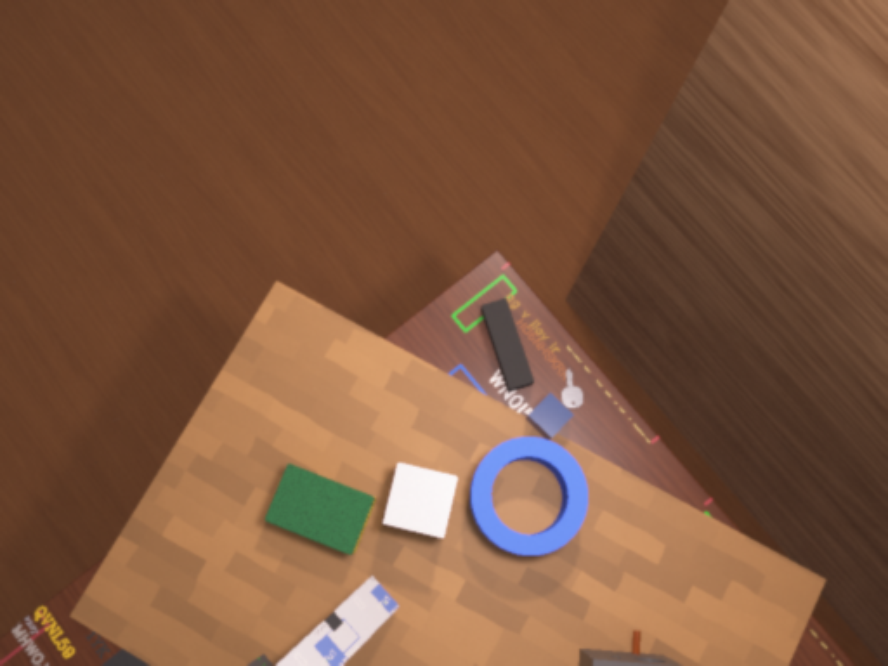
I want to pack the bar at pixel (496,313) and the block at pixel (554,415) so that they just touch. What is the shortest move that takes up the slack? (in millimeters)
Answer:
Approx. 20 mm
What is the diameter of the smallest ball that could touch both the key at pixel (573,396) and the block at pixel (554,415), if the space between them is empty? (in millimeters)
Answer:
Approx. 7 mm
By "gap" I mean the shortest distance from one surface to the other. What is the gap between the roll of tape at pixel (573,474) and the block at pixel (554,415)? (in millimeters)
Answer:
Approx. 6 mm
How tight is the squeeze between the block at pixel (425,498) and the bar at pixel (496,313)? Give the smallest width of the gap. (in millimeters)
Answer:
Approx. 107 mm
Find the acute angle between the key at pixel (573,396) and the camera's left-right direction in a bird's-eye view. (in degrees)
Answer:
Approx. 84°
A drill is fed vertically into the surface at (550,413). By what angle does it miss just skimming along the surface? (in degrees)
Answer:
Approx. 90°
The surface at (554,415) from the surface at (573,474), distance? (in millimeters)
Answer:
Approx. 64 mm
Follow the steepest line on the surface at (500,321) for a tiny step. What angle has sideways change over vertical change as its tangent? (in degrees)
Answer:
Approx. 89°
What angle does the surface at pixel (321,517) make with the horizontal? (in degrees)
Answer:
Approx. 0°
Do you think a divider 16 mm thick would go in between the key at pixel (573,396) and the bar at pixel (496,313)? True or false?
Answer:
True
